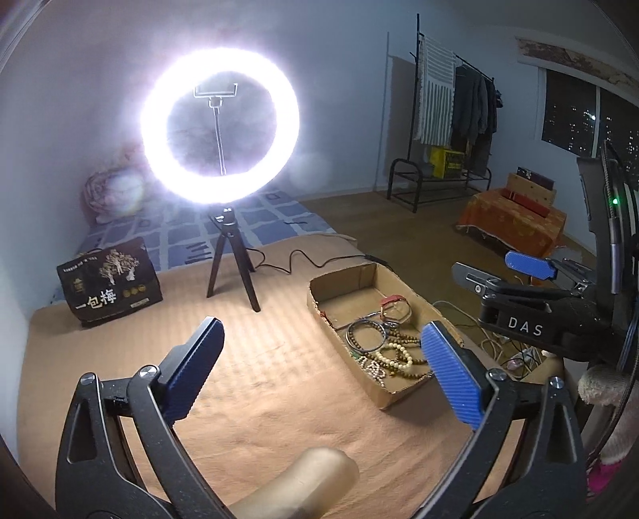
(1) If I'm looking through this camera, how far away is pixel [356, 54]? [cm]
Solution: 146.8
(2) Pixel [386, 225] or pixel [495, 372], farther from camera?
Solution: pixel [386, 225]
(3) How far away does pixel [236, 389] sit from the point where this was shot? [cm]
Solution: 31.5
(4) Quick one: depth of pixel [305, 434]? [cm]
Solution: 26.3
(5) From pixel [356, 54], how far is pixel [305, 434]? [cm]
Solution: 219.8
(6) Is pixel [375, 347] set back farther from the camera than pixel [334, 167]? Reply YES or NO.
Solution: NO
